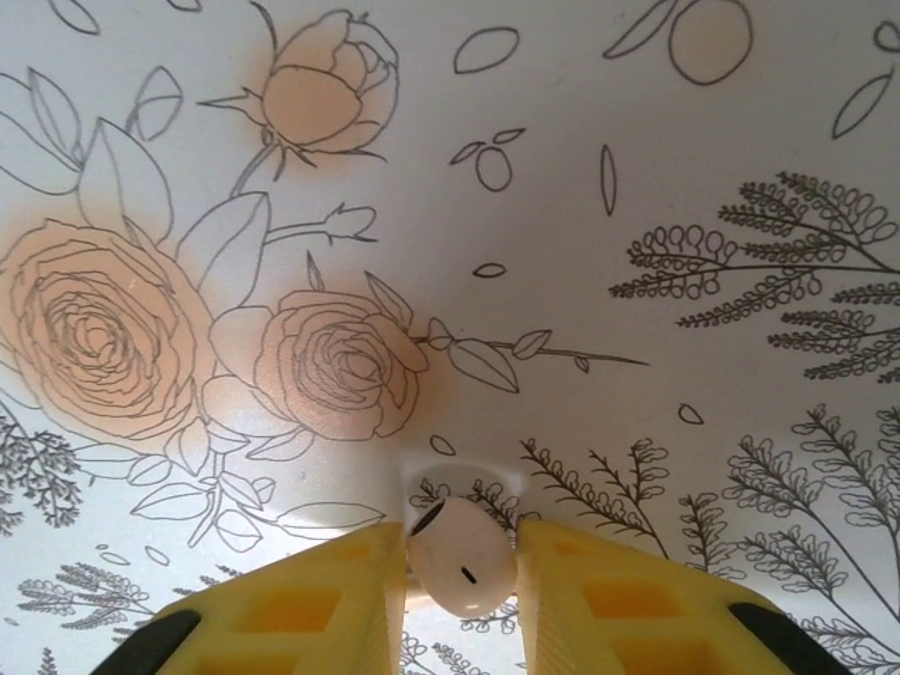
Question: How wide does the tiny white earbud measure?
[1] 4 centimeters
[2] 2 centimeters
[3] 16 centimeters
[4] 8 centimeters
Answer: [2]

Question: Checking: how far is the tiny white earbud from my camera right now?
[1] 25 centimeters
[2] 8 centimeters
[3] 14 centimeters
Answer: [2]

